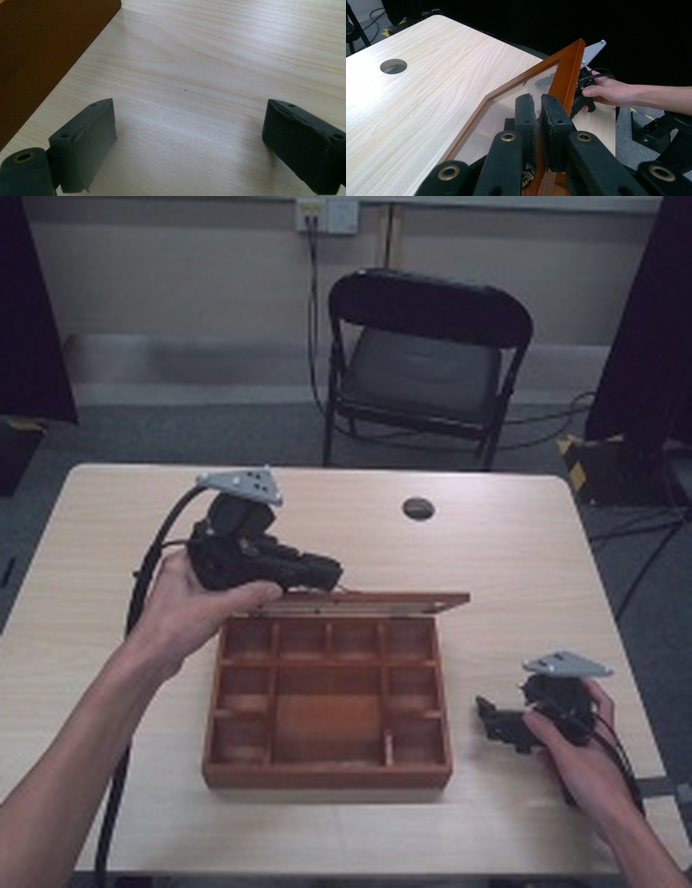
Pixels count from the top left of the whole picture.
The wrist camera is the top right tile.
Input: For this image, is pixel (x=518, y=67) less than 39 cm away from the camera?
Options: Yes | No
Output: No
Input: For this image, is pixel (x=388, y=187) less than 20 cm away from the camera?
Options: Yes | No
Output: No
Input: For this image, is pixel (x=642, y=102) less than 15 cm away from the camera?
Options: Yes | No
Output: No
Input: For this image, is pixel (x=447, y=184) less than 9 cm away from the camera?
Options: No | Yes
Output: Yes
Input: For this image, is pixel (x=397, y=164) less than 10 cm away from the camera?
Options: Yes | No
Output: No
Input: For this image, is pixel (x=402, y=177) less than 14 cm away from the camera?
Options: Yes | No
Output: No
